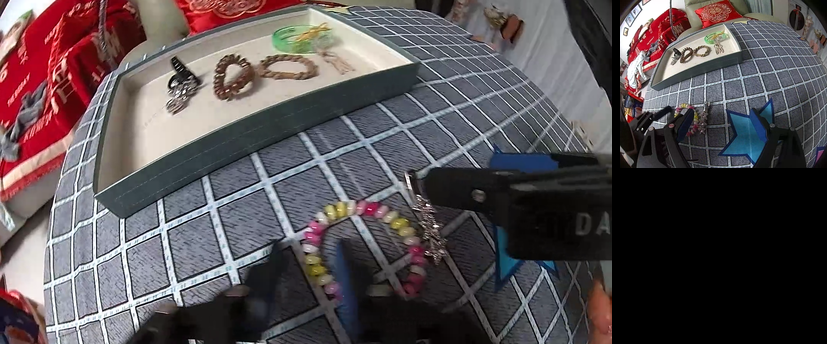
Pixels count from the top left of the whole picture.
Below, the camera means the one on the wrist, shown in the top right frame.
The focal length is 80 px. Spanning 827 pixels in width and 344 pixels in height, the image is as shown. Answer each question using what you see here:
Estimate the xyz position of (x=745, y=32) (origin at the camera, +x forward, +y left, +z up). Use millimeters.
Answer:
(230, -88, 206)

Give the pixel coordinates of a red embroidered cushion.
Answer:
(718,13)

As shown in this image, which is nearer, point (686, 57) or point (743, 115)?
point (743, 115)

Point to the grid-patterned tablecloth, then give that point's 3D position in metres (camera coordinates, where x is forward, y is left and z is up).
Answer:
(775, 77), at (0.137, -0.112, 0.022)

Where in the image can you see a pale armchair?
(692, 14)

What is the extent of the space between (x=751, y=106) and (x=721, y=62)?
0.345ft

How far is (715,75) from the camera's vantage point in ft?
0.576

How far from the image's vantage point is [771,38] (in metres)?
0.189

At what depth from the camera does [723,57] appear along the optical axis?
0.149 metres

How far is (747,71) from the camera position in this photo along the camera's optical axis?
6.23 inches

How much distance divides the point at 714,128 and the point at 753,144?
7.4 cm

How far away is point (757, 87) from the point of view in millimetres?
140

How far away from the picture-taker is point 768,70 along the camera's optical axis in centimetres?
14.8

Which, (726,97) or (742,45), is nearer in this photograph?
(726,97)

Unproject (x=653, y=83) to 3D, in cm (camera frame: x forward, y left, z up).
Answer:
(20.0, 23.4, 1.6)

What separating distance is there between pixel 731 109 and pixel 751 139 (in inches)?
2.53

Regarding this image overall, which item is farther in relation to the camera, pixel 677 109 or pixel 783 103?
pixel 677 109

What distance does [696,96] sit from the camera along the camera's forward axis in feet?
0.540

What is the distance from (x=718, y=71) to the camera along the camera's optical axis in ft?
0.583

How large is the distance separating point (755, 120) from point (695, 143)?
0.119 m
